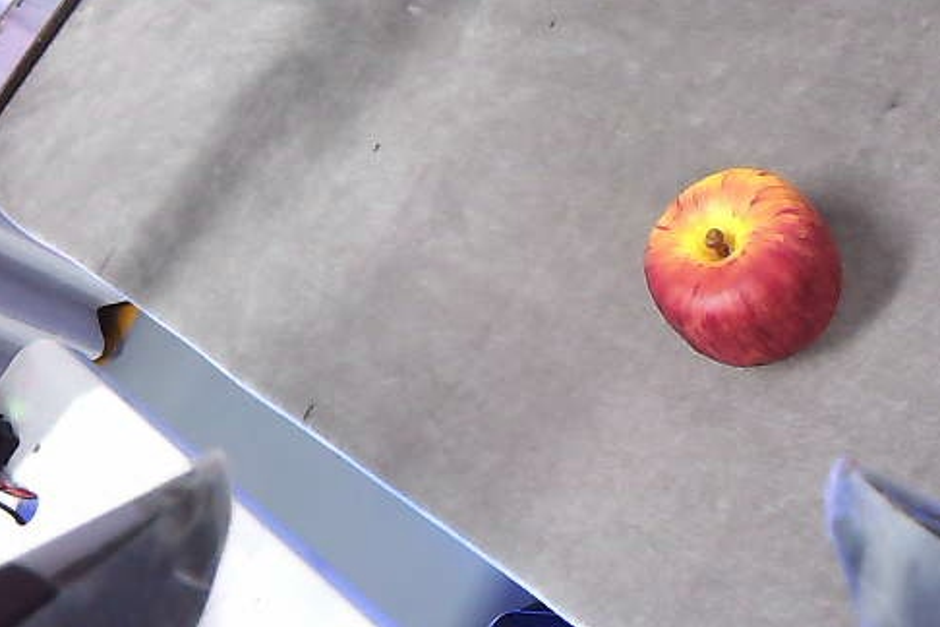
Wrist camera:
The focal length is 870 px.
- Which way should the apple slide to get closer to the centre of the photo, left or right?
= left
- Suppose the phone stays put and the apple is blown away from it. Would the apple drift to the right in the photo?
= yes
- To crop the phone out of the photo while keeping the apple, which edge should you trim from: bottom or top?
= top
